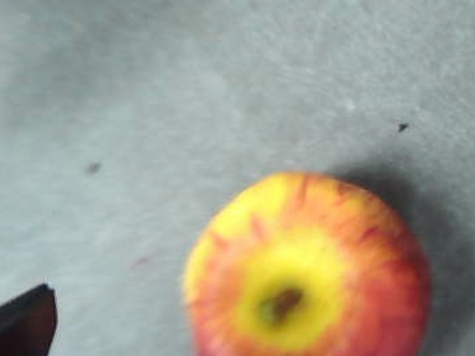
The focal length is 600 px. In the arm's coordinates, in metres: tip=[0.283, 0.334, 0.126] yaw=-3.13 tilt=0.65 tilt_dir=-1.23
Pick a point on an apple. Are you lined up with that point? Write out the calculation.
Apple: at (305, 300)
Where the gripper would land if it went straight down: (308, 301)
Offset right in the image ≈ -0.001 m
Offset up in the image ≈ 0.000 m
Image right, in the arm's axes = (cos(yaw), sin(yaw)) = (cos(-3.13), sin(-3.13)) = (-1.000, -0.012)
Image up, in the arm's axes = (-sin(yaw), cos(yaw)) = (0.012, -1.000)
Move = offset right × image right + offset up × image up = -0.001 × (-1.000, -0.012) + 0.000 × (0.012, -1.000) = (0.001, 0.000) m
Goal = tip + move = (0.283, 0.334) + (0.001, 0.000) = (0.284, 0.334) m
Distance to move = √(0.001² + 0.000²) = 0.001 m
Lined up (within 0.02 m)? 0.001 < 0.02, so yes
